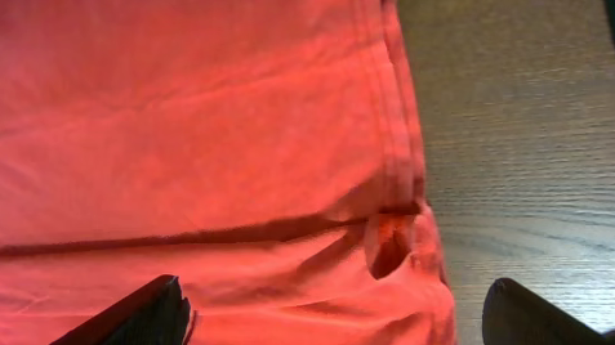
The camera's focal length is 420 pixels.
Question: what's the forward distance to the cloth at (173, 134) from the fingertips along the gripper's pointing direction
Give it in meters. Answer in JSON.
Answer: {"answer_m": 0.172}

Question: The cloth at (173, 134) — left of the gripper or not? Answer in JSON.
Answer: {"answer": true}

